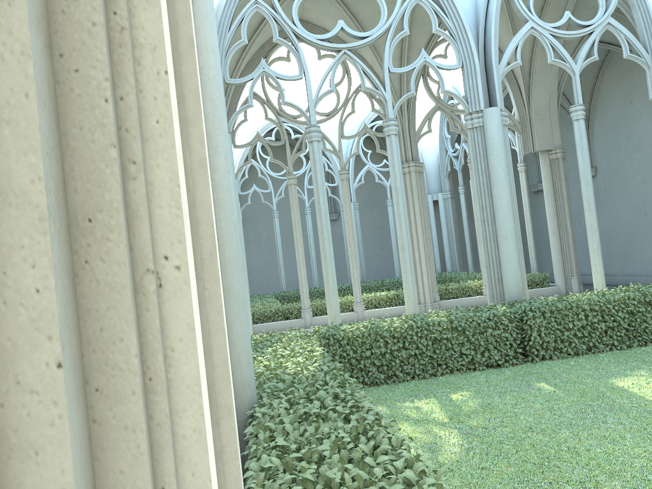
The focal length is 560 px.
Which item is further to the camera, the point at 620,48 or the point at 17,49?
the point at 620,48

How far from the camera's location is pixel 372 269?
87.5 ft

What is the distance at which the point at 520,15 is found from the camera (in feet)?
31.5

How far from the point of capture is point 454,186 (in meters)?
27.4

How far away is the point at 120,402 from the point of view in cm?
40

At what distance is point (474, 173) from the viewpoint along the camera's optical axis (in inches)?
370

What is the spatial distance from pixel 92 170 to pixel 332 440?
291 cm

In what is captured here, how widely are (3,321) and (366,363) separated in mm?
7745

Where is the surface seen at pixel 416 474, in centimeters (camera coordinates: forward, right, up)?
(272, 43, -110)

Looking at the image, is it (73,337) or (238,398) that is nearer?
(73,337)

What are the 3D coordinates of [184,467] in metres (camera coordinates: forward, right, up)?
(0.43, -0.11, -0.17)

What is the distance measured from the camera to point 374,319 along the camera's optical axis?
337 inches

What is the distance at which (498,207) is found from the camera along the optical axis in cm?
915

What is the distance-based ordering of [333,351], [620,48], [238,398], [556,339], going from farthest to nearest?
[620,48]
[556,339]
[333,351]
[238,398]

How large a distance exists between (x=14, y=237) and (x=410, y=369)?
26.5ft

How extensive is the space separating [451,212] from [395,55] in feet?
32.3

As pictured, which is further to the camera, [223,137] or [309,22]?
[309,22]

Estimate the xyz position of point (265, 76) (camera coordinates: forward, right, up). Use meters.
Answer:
(13.66, -1.46, 4.06)

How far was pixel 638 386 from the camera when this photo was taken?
641 cm

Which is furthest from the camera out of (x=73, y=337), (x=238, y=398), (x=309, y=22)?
(x=309, y=22)

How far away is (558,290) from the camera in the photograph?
14.4 m

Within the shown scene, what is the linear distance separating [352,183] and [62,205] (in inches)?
873

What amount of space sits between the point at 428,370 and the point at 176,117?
8.10 m
